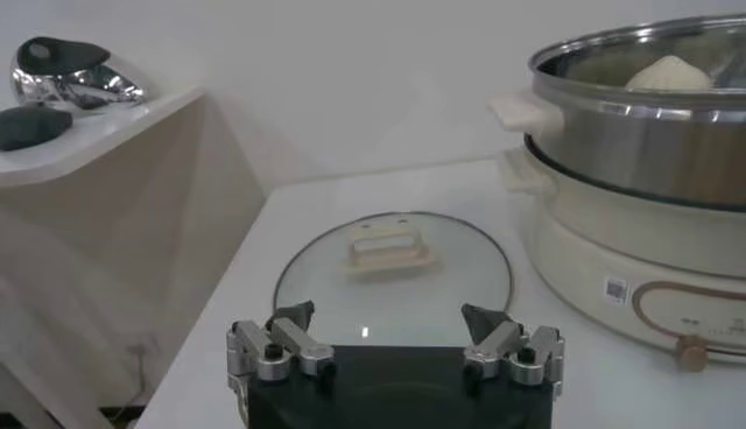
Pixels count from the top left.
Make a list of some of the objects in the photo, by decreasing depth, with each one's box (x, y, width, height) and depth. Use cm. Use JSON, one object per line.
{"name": "glass pot lid", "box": [274, 212, 239, 134], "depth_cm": 45.4}
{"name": "dark green object", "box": [0, 106, 72, 46], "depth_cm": 45.1}
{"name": "white electric steamer pot", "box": [491, 15, 255, 356], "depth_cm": 28.1}

